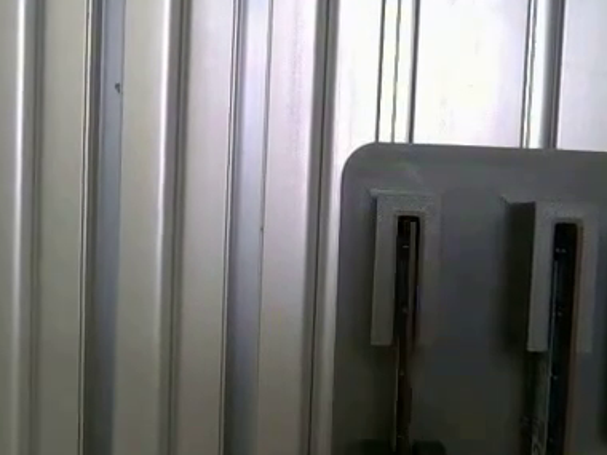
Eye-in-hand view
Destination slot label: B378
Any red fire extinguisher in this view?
No, none in view.
How far into the scene is the ribbed metal table at (88, 197), counting from the camera? (in centimetres) No need to be exact.
Seen from the camera, the ribbed metal table at (88, 197) lies at a depth of 18 centimeters.
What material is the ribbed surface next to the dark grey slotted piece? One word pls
Metal
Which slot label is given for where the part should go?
The part should go to slot B378.
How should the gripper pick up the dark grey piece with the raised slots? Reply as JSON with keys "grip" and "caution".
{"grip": "hold it by the flat outer edge", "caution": "keep level and don't press on the raised slots"}
Can you tell how far the spot at (406, 323) is from the camera? (in centimetres) No need to be exact.
Looking through the camera, the spot at (406, 323) is about 16 centimeters away.
